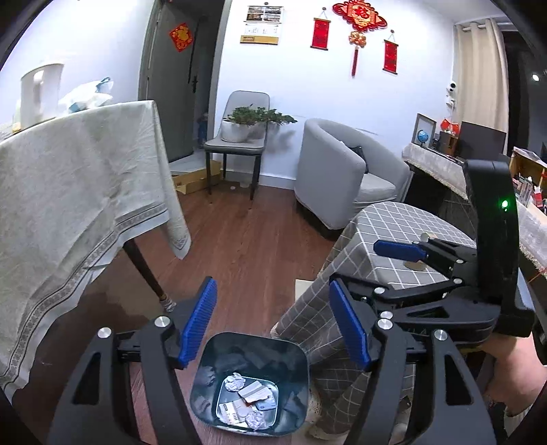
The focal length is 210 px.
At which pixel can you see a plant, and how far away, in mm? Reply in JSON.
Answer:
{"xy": [239, 137], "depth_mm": 1355}

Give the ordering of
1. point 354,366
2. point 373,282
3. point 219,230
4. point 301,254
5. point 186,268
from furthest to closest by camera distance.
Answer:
1. point 219,230
2. point 301,254
3. point 186,268
4. point 354,366
5. point 373,282

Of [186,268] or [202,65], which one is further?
[202,65]

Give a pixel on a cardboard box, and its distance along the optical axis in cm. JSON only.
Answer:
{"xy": [195, 181], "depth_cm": 158.7}

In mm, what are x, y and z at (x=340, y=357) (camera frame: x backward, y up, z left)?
(-397, -299, -157)

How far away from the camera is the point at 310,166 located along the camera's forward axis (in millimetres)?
1251

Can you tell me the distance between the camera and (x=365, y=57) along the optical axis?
1.184 meters

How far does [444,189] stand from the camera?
142.0 centimetres

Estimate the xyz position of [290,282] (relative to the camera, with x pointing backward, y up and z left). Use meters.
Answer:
(-0.940, -0.256, -0.087)

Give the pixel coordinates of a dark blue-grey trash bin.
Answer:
(205, 386)

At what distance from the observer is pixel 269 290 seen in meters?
0.888

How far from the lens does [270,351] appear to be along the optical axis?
1.438ft

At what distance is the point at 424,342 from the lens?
0.067m

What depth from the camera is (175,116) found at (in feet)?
6.834

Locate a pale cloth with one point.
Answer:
(68, 191)

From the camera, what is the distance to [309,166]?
1266 mm

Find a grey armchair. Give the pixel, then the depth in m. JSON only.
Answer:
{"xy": [335, 171], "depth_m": 1.075}

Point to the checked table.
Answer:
(374, 236)

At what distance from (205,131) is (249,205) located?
1958 millimetres

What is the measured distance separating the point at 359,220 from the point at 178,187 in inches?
62.28

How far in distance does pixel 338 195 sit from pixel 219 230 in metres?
0.712

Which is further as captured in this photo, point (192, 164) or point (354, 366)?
point (192, 164)

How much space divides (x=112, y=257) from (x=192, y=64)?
2678 mm
